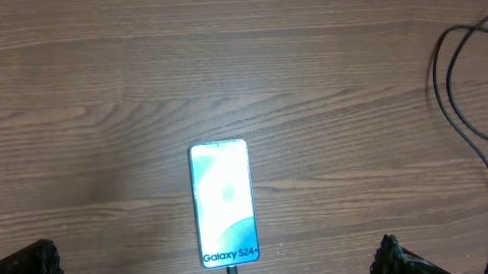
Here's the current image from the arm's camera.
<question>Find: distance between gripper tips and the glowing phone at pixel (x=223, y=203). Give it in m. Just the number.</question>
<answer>0.333</answer>
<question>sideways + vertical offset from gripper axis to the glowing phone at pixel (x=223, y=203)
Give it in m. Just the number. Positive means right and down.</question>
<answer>[0.002, 0.185]</answer>
